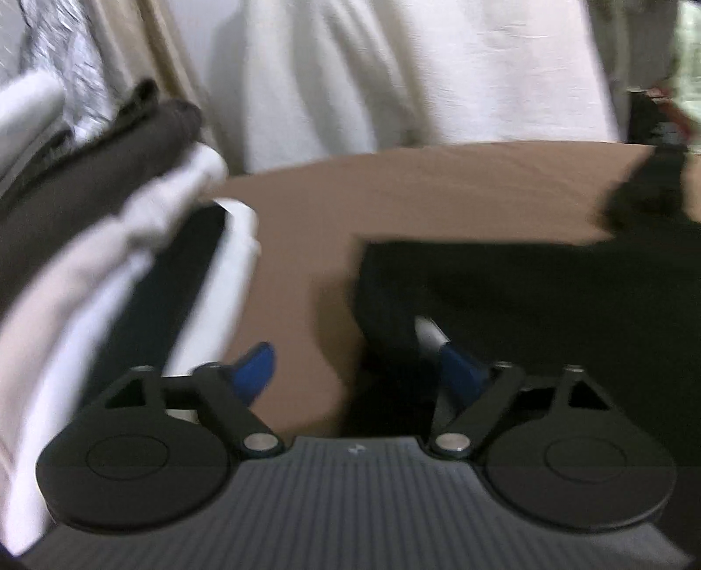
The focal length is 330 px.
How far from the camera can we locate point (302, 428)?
0.17 meters

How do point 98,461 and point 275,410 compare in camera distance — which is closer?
point 98,461

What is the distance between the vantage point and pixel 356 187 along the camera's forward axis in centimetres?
35.2

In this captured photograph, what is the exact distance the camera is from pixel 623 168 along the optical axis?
306mm

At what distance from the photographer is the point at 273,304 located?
24.8cm

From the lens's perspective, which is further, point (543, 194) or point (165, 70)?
point (165, 70)

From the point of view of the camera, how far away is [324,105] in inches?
23.75

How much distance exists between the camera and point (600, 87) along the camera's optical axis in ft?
1.46

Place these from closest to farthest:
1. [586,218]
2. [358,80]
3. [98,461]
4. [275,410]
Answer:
[98,461]
[275,410]
[586,218]
[358,80]

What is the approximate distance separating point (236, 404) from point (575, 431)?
0.08 meters

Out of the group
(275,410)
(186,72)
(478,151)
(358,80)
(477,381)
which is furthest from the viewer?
(186,72)

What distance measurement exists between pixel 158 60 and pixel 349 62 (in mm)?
640

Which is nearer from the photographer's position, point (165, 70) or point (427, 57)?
point (427, 57)

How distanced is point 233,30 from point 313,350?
2.489ft

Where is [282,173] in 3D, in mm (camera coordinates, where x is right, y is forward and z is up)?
(-95, 422, 147)

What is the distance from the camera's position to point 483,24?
16.93 inches

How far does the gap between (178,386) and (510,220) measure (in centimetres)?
27.8

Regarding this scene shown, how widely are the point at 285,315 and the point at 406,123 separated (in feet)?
1.55

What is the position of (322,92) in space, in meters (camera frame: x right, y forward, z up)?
(-0.061, 0.585, 0.383)

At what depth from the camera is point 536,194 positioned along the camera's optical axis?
290 millimetres

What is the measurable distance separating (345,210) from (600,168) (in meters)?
0.33

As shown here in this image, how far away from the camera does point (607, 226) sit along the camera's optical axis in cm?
23.4

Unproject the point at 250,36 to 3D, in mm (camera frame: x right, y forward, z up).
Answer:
(-218, 530, 523)
